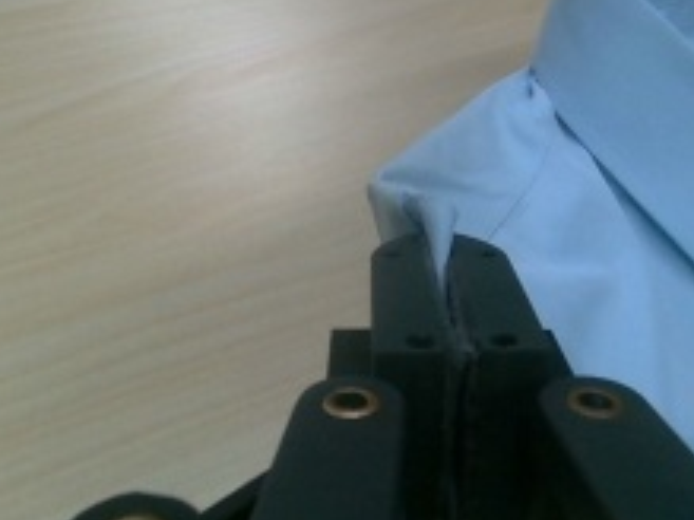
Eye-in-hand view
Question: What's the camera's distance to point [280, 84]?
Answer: Roughly 33.0 cm.

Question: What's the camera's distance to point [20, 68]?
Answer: Roughly 32.4 cm.

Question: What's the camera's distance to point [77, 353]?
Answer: Roughly 23.1 cm.

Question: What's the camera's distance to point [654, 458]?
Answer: Roughly 6.1 cm.

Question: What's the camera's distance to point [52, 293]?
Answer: Roughly 24.6 cm.

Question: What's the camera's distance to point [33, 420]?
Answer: Roughly 21.6 cm.

